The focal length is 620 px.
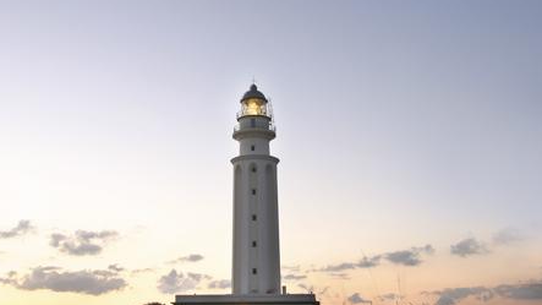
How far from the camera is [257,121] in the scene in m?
43.9

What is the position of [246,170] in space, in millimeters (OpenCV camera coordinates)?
(-1692, 1273, 42699)

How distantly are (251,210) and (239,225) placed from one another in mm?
1393

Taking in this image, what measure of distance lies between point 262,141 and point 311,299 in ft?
37.9

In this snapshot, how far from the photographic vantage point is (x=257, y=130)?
4331 cm

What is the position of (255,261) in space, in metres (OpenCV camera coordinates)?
(-1.06, 7.19, 40.85)

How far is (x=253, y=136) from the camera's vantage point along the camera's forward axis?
43.6 m

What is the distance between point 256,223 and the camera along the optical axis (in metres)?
41.5

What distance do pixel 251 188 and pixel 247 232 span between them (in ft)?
10.0

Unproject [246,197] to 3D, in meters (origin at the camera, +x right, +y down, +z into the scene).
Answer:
(-1.67, 3.07, 42.03)

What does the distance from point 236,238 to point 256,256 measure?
6.53ft

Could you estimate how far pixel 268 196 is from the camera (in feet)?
139

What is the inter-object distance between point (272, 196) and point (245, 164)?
2882 millimetres

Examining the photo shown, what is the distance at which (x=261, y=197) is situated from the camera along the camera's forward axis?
42042 mm

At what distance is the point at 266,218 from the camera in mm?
41772

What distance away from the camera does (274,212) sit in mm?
42403

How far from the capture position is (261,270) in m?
40.8
